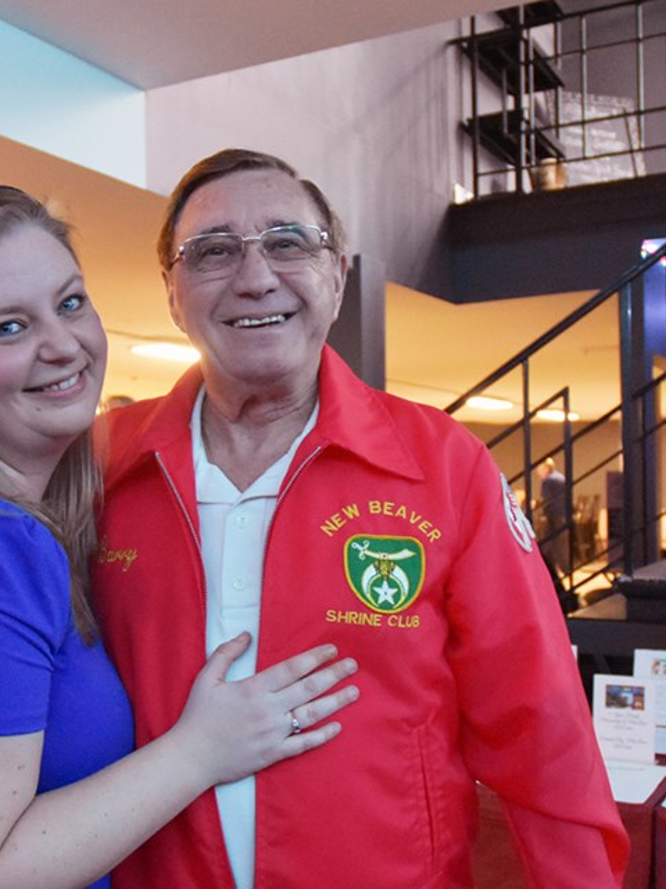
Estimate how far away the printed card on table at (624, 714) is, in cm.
204.3
